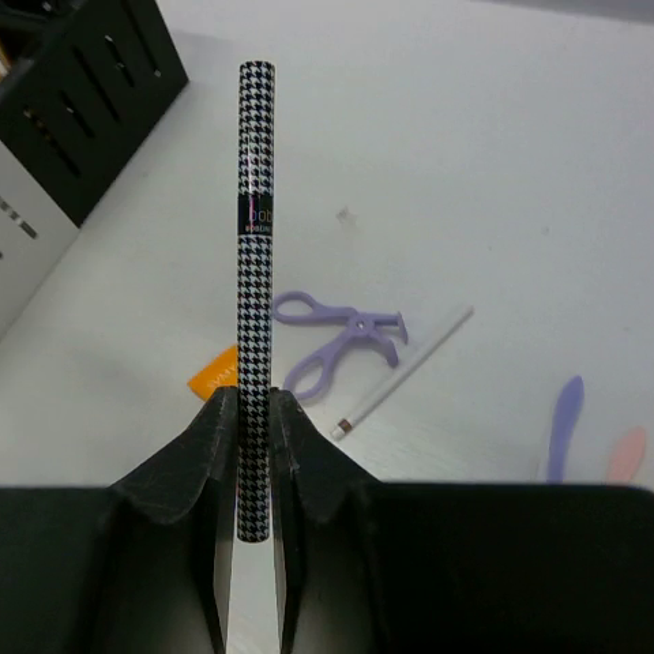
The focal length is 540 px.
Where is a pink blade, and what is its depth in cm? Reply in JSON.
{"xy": [628, 455], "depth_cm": 29.6}
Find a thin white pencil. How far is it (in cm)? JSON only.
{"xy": [453, 323], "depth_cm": 35.4}
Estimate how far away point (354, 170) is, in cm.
43.0
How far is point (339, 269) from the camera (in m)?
0.39
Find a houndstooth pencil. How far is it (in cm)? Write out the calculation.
Location: (255, 74)
Edge pixels: (251, 541), (257, 62)
Apparent size = sqrt((257 - 251)^2 + (541 - 62)^2) = 479 px
Real size: about 13.0 cm
Distance = focal length * real size / apparent size = 540 * 13.0 / 479 = 14.7 cm
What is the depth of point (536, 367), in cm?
33.0
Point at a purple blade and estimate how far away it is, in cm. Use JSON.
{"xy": [571, 401], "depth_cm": 31.6}
